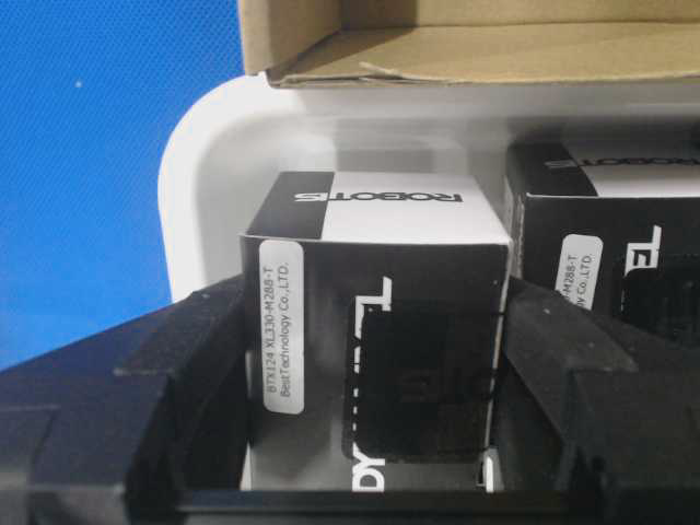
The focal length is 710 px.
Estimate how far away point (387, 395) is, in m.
0.130
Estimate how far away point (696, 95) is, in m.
0.154
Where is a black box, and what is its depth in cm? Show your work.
Position in the image: (375, 270)
Endpoints: (249, 330), (499, 333)
Size in the image = √((499 − 249)² + (333 − 330)²) = 250 px
Actual size ≈ 4.3 cm
Depth = focal length × actual size ÷ size in the image = 710 × 4.3 ÷ 250 = 12.2 cm
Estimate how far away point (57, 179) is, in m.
0.221
